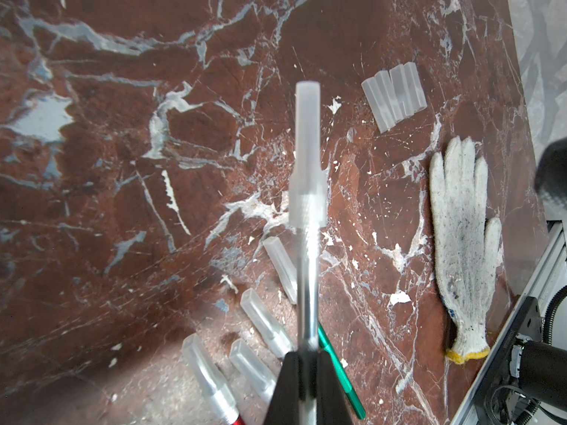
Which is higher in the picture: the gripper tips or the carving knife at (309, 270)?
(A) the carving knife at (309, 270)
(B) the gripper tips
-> A
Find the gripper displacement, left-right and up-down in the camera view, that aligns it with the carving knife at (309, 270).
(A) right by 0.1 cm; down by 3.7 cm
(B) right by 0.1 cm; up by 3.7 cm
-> B
